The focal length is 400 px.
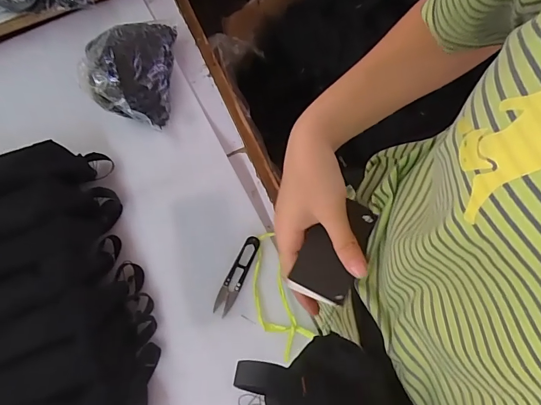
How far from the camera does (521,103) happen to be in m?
0.175

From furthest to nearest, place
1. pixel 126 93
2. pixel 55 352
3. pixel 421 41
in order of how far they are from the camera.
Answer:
pixel 126 93, pixel 55 352, pixel 421 41

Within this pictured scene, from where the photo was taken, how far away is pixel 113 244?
0.522 m

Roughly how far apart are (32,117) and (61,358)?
13.58 inches

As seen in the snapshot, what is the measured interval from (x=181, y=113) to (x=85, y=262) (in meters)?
0.247

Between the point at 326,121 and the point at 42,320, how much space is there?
0.348 metres

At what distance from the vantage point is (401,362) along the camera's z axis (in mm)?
290

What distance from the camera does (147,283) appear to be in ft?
1.668

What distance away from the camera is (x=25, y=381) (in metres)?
0.412

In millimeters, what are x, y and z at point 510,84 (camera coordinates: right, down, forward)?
(111, -55, 187)

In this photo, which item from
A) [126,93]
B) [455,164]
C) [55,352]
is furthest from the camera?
[126,93]

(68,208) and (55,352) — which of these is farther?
(68,208)

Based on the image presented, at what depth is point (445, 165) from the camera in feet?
0.744

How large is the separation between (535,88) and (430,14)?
177 millimetres

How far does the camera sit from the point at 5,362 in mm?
415

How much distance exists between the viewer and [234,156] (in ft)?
1.863

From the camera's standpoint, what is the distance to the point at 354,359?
28.5cm

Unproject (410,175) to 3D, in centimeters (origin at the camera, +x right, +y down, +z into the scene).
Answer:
(11.5, -2.3, 33.2)

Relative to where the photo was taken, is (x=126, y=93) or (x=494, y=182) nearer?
(x=494, y=182)

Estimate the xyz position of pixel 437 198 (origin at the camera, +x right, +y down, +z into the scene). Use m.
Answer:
(0.102, -0.003, 0.245)

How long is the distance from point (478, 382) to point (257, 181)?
377 mm

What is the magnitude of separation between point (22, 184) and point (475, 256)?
1.576 ft

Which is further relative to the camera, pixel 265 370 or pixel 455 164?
pixel 265 370
